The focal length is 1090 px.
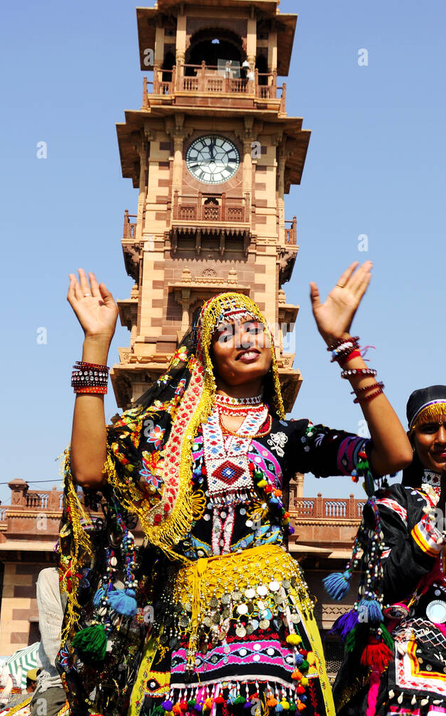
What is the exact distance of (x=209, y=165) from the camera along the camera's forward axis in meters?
31.5

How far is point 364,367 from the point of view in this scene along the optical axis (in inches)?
162

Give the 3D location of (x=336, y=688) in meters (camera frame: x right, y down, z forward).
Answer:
(0.43, 1.26, 4.12)

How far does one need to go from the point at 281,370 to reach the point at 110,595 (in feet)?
80.4

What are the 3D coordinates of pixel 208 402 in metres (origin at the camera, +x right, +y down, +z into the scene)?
(-0.06, 0.19, 4.62)

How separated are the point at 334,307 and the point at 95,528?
1.38 meters

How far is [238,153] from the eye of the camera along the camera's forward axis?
3152 centimetres

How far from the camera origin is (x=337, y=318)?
4.21 metres

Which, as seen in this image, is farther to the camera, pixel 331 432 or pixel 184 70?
pixel 184 70

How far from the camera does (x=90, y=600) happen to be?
14.8 ft

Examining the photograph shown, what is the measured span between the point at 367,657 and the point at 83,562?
1.31 metres

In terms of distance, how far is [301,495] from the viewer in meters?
29.5

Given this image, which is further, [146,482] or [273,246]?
[273,246]

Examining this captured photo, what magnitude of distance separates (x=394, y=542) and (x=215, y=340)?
1173mm

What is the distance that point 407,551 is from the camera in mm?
4140

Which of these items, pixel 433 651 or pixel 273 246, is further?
pixel 273 246

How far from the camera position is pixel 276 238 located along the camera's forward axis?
31022mm

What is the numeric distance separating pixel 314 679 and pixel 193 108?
2828 centimetres

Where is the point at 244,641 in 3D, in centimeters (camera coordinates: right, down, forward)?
(8, 106, 406)

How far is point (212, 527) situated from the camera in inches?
171

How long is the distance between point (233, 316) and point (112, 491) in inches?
35.8
